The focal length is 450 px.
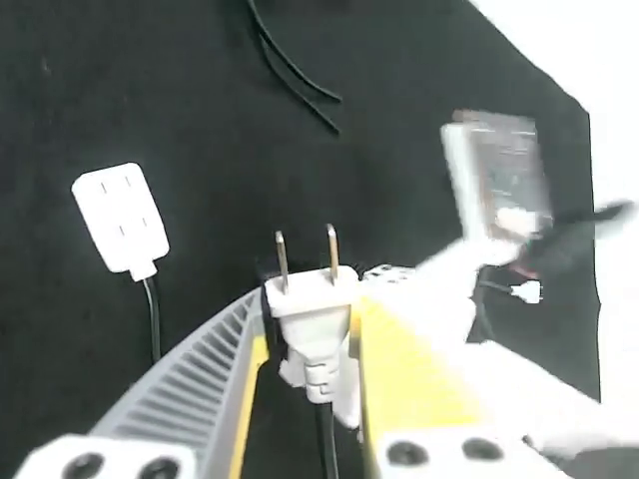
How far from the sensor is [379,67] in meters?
0.40

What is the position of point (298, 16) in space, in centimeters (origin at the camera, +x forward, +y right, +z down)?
(35.1, -1.0, -17.0)

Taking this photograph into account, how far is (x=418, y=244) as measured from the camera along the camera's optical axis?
0.40 m

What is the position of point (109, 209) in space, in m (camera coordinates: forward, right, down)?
(0.235, -0.104, -0.014)

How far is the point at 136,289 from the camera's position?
0.24 meters

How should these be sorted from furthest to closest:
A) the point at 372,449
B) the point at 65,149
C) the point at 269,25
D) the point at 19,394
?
the point at 269,25 > the point at 65,149 > the point at 19,394 > the point at 372,449

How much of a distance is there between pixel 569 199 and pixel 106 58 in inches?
23.40

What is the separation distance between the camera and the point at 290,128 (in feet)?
1.08

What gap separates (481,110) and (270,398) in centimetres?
39.0

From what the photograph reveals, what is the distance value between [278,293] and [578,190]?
0.65 m

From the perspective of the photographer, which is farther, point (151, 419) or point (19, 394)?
point (19, 394)

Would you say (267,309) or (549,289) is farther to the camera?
(549,289)

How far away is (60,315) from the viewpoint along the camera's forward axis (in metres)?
0.22

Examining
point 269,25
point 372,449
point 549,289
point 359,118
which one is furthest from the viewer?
point 549,289

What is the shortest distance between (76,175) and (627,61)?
809 millimetres

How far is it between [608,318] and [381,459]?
0.72 metres

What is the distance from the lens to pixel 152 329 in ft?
0.81

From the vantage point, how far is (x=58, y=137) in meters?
0.23

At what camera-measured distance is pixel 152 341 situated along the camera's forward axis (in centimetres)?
24.7

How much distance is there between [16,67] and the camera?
0.23 meters

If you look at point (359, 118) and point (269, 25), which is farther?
point (359, 118)

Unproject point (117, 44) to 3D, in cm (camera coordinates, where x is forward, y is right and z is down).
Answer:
(25.9, -11.0, -10.9)

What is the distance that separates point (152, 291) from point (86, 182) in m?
0.07
